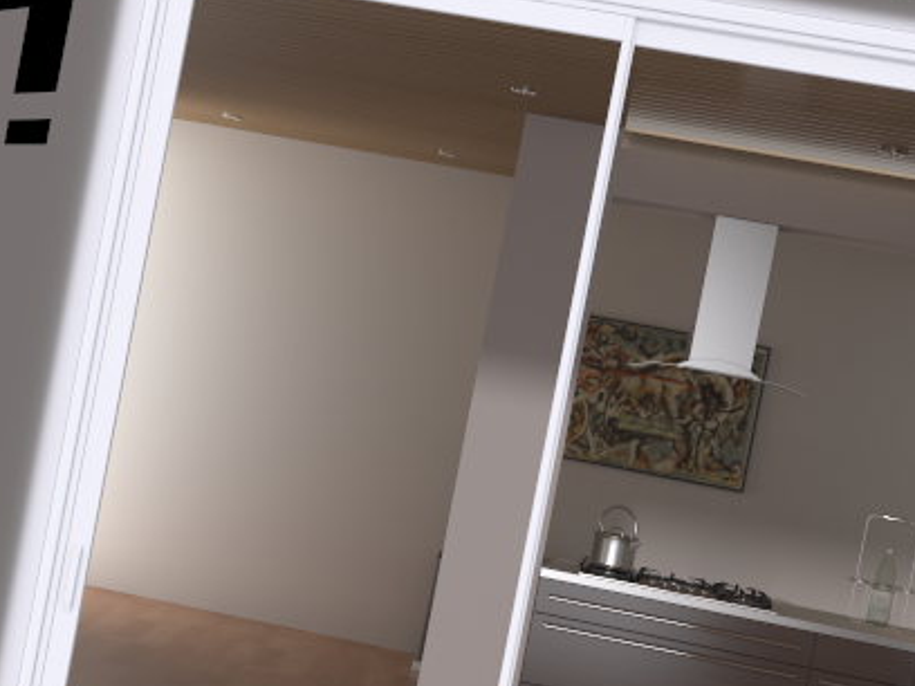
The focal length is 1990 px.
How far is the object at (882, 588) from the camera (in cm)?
816.5
